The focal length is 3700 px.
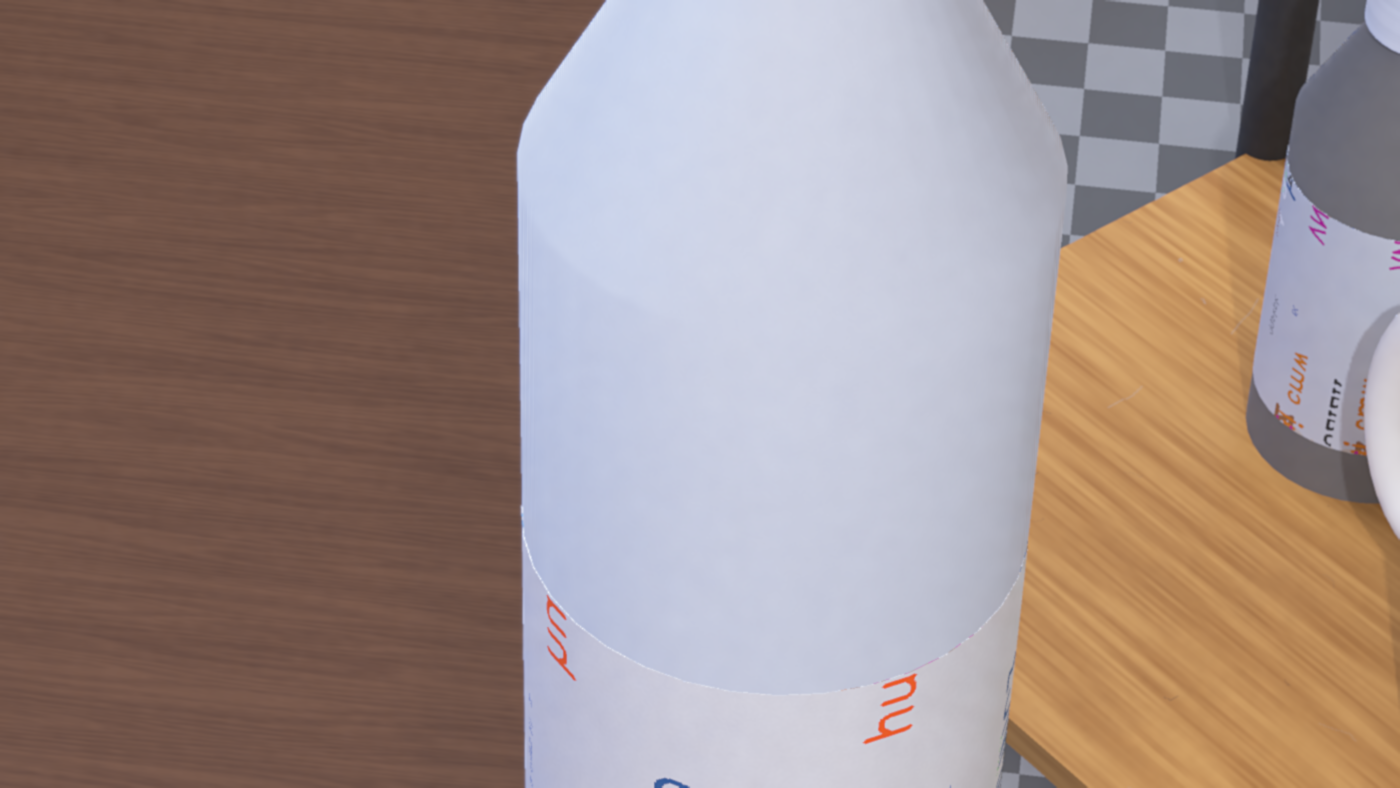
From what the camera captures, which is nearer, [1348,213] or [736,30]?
[736,30]

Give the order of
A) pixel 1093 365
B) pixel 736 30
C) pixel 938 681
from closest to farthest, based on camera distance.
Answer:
pixel 736 30, pixel 938 681, pixel 1093 365

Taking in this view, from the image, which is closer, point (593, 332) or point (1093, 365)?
point (593, 332)

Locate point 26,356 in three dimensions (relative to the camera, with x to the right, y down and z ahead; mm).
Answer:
(-402, -22, 2210)

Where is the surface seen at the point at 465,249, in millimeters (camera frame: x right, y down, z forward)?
(-145, -90, 2294)

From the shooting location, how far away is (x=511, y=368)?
221.1cm

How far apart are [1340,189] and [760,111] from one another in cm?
29.1

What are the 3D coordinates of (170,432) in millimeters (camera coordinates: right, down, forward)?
(-309, 23, 2162)

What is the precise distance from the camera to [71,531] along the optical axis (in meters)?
2.098

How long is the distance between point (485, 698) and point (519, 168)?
1437 mm

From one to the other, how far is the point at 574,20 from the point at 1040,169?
1.915m

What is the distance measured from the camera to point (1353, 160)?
80.6 cm

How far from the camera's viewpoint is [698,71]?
0.554 metres

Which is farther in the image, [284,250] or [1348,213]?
[284,250]

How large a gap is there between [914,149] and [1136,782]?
10.84 inches

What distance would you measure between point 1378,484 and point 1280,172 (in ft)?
0.522

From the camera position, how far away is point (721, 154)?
554 mm

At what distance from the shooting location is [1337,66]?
813 millimetres

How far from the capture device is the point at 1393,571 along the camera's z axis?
0.847m

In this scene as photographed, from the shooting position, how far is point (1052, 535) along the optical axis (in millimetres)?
853

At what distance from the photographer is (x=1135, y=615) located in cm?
83.4

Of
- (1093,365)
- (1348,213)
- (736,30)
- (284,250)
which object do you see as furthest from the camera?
(284,250)

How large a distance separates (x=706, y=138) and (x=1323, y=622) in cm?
32.5
